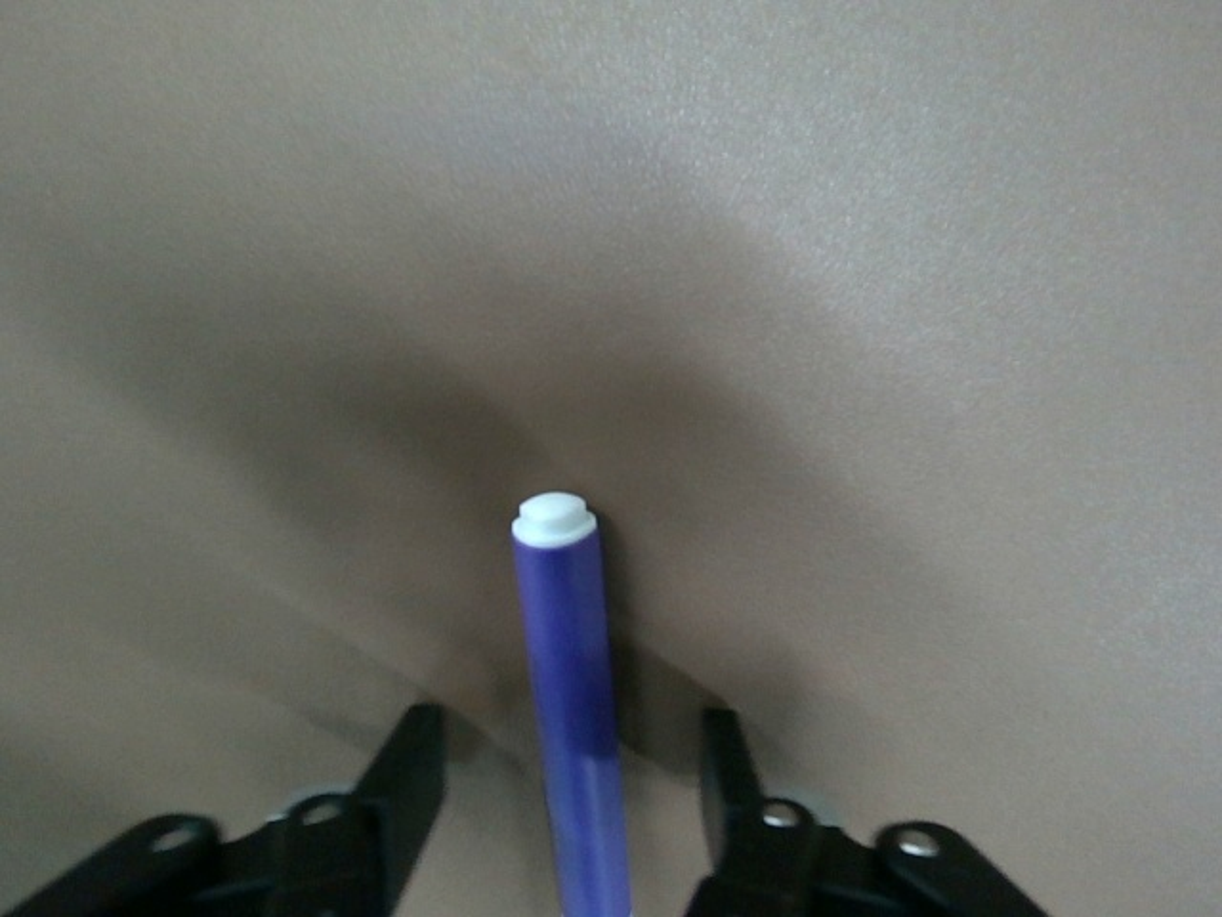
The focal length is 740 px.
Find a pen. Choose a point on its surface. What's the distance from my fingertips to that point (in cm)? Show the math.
Where the fingertips would meet: at (570, 746), depth ~ 16.4 cm
Pen: at (562, 631), depth ~ 12.5 cm
Forward = object depth - fingertip depth = 12.5 - 16.4 = -3.9 cm
Right of the fingertips ~ 0.1 cm
Down from the fingertips ~ -3.4 cm
Distance = sqrt(forward**2 + right**2 + down**2) = sqrt((-3.9)**2 + 0.1**2 + (-3.4)**2) = 5.2 cm
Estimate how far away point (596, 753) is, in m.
0.135
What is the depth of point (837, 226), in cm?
11.5
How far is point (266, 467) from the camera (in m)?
0.129
